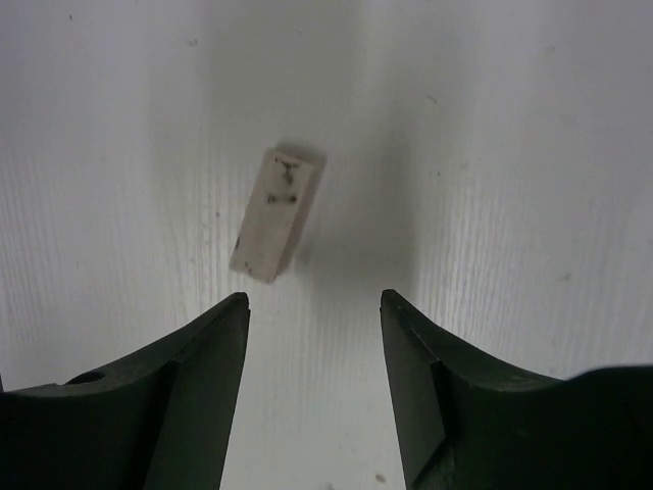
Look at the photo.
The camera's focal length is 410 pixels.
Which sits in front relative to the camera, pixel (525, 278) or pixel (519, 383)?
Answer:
pixel (519, 383)
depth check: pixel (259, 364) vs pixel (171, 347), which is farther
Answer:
pixel (259, 364)
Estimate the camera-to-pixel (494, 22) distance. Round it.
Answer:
~15 cm
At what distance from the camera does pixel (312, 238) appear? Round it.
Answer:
~18 cm
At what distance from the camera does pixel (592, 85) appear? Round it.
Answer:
~15 cm
